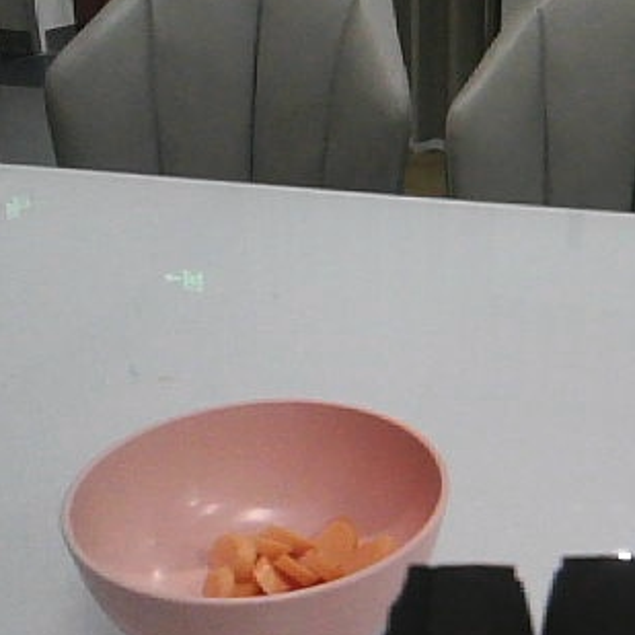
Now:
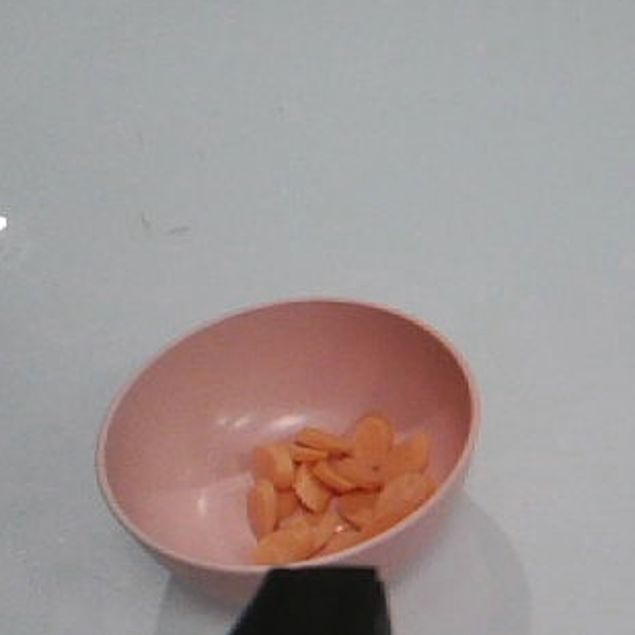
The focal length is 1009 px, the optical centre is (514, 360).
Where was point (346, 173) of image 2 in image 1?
[331, 343]
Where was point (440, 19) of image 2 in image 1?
[429, 240]
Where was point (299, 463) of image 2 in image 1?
[261, 554]
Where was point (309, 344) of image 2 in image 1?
[284, 445]
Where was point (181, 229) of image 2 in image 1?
[168, 377]
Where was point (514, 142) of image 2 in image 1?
[491, 329]
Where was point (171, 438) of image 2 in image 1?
[137, 517]
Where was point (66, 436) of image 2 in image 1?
[27, 534]
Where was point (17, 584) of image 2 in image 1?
out of view
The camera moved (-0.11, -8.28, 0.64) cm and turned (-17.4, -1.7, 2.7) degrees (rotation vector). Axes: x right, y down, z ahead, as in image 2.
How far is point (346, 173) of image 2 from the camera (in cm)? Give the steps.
Match in image 1: (331, 343)
Lens distortion: small
Corrected for the turn = (331, 343) rotated by (17.4, 1.7, -2.7) degrees = (345, 35)
Parallax in y = 35 - 173 = -138 px
Pixels from centre = 35 - 360 = -325 px
Depth = (focal length * move down - pixels from centre * move ahead) / parallax = (1009 * (-8.28) - (-325) * 0.64) / (-138) = (-8354.52 - (-208)) / (-138) = -8146.52 / (-138) = 59.0 cm
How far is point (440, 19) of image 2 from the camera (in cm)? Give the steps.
Match in image 1: (429, 240)
Lens distortion: small
Corrected for the turn = (429, 240) rotated by (17.4, 1.7, -2.7) degrees = (439, -88)
Parallax in y = -88 - 19 = -107 px
Pixels from centre = -88 - 360 = -448 px
Depth = (focal length * move down - pixels from centre * move ahead) / parallax = (1009 * (-8.28) - (-448) * 0.64) / (-107) = (-8354.52 - (-286.72)) / (-107) = -8067.8 / (-107) = 75.4 cm
